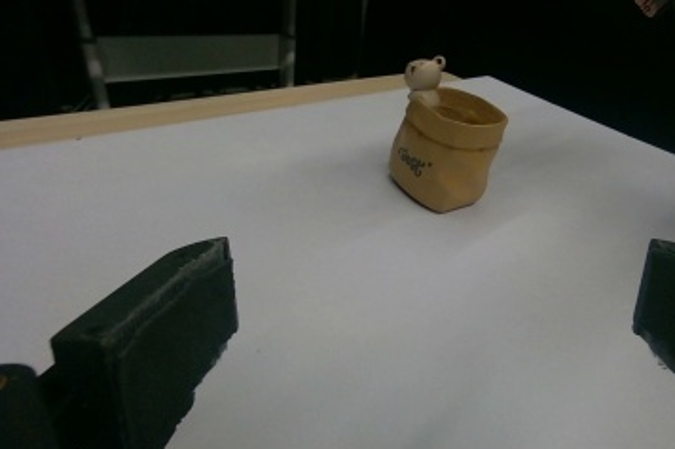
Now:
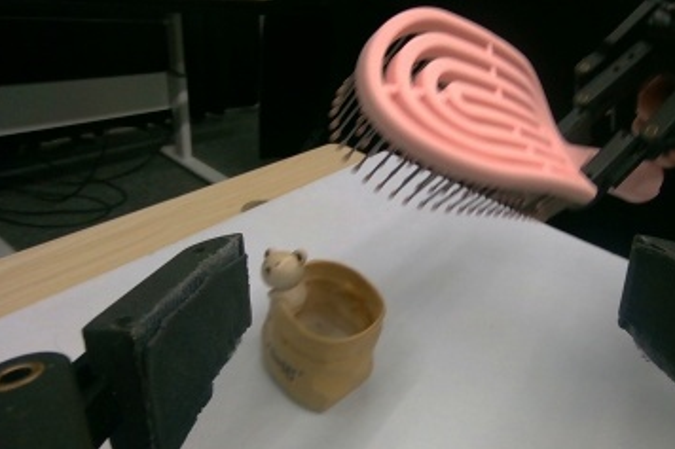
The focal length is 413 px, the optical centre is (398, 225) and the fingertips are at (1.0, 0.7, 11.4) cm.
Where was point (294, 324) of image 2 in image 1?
[430, 111]
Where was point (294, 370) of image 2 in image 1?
[423, 163]
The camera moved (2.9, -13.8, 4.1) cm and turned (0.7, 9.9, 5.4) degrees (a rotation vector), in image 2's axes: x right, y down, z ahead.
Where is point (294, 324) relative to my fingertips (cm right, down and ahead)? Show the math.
Same point in image 1: (430, 111)
Lens distortion: small
With the camera's turn undone = (430, 111) rotated by (-0.7, -9.9, -5.4) degrees = (348, 117)
Disparity in y = 117 − 324 = -207 px
Pixels from centre = 117 − 225 = -108 px
Depth = (focal length × move down − pixels from centre × move ahead) / disparity = (413 × (-13.8) − (-108) × 4.1) / (-207) = (-5699.4 − (-442.8)) / (-207) = -5256.6 / (-207) = 25.4 cm
Right of the camera = (x − centre x) × depth / focal length = (294 − 398) × 25.4 / 413 = -6.4 cm
Down from the camera = (y − centre y) × depth / focal length = (324 − 225) × 25.4 / 413 = 6.1 cm
Offset = (right, down, depth) − fingertips = (-6.4, 6.1, 25.4) − (1.0, 0.7, 11.4) = (-7.4, 5.4, 14.0) cm
Would closing now pinch that exact spot? no
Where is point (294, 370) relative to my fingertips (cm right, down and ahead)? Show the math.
Same point in image 1: (423, 163)
Lens distortion: small
With the camera's turn undone = (423, 163) rotated by (-0.7, -9.9, -5.4) degrees = (346, 169)
Disparity in y = 169 − 370 = -201 px
Pixels from centre = 169 − 225 = -56 px
Depth = (focal length × move down − pixels from centre × move ahead) / disparity = (413 × (-13.8) − (-56) × 4.1) / (-201) = (-5699.4 − (-229.6)) / (-201) = -5469.8 / (-201) = 27.2 cm
Right of the camera = (x − centre x) × depth / focal length = (294 − 398) × 27.2 / 413 = -6.8 cm
Down from the camera = (y − centre y) × depth / focal length = (370 − 225) × 27.2 / 413 = 9.5 cm
Offset = (right, down, depth) − fingertips = (-6.8, 9.5, 27.2) − (1.0, 0.7, 11.4) = (-7.8, 8.8, 15.8) cm
Would closing now pinch that exact spot? no
